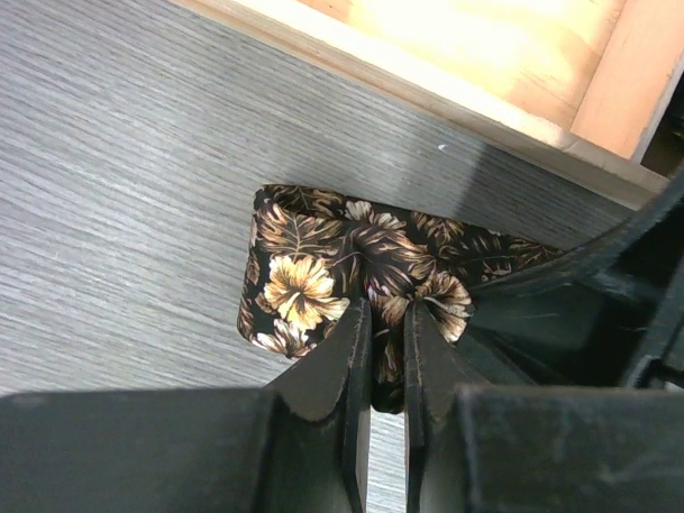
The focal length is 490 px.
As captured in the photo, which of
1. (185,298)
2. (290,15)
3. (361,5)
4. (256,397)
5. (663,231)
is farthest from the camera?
(185,298)

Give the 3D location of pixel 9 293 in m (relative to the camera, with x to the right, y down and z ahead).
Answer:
(-0.120, 0.014, 0.189)

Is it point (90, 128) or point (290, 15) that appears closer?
point (290, 15)

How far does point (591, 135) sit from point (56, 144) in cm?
18.5

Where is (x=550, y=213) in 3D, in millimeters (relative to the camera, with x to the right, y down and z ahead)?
(85, -17, 189)

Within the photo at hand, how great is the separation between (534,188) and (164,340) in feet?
0.513

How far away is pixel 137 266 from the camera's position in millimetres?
188

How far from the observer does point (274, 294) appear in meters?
0.153

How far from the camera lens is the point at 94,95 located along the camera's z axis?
17.4 centimetres

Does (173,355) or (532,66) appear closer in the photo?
(532,66)

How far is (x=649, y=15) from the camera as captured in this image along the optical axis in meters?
0.149

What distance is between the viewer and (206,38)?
0.560 feet

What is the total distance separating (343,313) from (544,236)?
103mm

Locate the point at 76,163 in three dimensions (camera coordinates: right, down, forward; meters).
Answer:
(-0.092, -0.033, 0.179)

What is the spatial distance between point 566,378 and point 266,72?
0.142m

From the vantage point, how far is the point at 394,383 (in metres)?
0.139

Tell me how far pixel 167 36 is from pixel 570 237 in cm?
16.8

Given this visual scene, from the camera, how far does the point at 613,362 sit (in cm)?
12.6

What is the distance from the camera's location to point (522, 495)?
0.030 metres

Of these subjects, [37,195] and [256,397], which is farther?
[37,195]

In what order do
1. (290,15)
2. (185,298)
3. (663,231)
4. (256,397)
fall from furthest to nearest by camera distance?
1. (185,298)
2. (290,15)
3. (663,231)
4. (256,397)

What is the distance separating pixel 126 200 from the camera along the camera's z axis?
0.598ft

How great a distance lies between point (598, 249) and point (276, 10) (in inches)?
3.90
